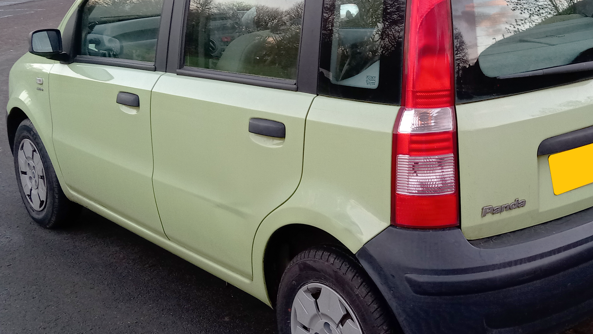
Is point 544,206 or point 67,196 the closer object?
point 544,206

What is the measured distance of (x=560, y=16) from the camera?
7.77 ft

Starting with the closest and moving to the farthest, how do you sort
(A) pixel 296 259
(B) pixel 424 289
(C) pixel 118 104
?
1. (B) pixel 424 289
2. (A) pixel 296 259
3. (C) pixel 118 104

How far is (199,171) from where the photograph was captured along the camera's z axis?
2983 mm

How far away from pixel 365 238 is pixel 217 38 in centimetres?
117

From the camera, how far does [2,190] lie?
553 cm

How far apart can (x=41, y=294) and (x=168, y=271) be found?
2.07 feet

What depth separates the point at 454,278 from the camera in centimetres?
211

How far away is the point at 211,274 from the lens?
3.89m

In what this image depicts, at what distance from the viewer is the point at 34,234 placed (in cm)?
467

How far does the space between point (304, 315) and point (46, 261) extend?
219 centimetres

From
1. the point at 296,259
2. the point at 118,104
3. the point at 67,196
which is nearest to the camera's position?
the point at 296,259

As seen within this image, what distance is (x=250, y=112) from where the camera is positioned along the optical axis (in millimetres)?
2651

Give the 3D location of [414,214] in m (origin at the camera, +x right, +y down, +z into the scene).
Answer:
(0.36, 0.14, 2.14)

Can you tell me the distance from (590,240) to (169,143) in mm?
1761

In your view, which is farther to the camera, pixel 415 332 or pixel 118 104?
pixel 118 104

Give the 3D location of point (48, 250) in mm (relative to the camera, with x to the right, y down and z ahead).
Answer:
(-1442, 488, 4421)

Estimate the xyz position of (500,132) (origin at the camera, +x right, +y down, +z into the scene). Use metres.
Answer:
(0.63, -0.11, 2.16)

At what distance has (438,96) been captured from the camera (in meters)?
2.11

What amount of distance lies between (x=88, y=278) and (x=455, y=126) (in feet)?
8.51

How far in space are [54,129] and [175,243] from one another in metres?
1.29

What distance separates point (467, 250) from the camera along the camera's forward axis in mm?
2124

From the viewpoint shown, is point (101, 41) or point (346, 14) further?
point (101, 41)
